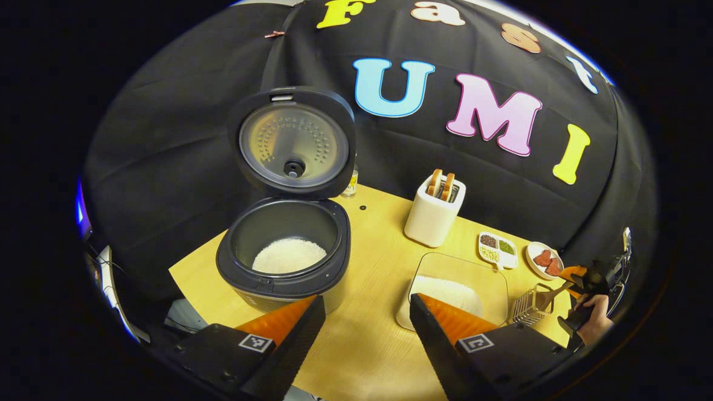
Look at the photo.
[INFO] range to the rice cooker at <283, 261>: 35.8 centimetres.
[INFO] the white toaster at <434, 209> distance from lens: 44.9 centimetres.
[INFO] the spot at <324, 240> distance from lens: 38.8 centimetres.
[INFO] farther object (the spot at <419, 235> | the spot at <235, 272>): The spot at <419, 235>.
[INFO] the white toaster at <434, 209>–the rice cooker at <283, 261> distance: 37.4 centimetres.
